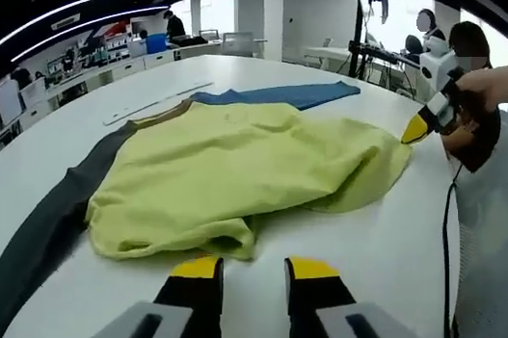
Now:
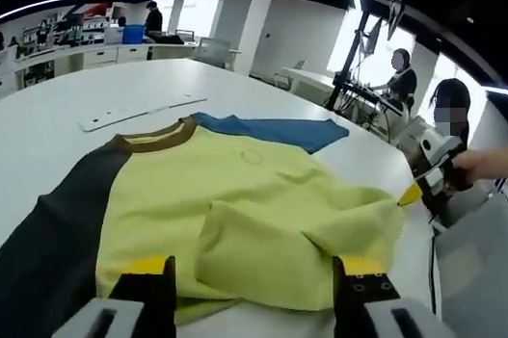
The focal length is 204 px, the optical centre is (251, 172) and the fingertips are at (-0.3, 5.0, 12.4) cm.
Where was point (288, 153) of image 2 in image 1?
[275, 109]
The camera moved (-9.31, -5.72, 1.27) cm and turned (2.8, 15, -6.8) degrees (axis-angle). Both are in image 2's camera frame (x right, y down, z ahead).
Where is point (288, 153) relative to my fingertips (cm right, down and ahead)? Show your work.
Match in image 1: (275, 109)
Lens distortion: small
Corrected for the turn = (275, 109) rotated by (-2.8, -15, 6.8) degrees = (228, 120)
Disparity in x = 228 − 288 = -60 px
Pixels from centre = 228 − 251 = -23 px
Depth = (focal length × move right − pixels from centre × move ahead) / disparity = (204 × (-9.31) − (-23) × 1.27) / (-60) = (-1899.24 − (-29.21)) / (-60) = -1870.03 / (-60) = 31.2 cm
Right of the camera = (x − centre x) × depth / focal length = (288 − 251) × 31.2 / 204 = 5.7 cm
Down from the camera = (y − centre y) × depth / focal length = (153 − 172) × 31.2 / 204 = -2.9 cm
Offset = (right, down, depth) − fingertips = (5.7, -2.9, 31.2) − (-0.3, 5.0, 12.4) = (6.0, -7.9, 18.8) cm
If I closed now, would that point be between the fingertips? no
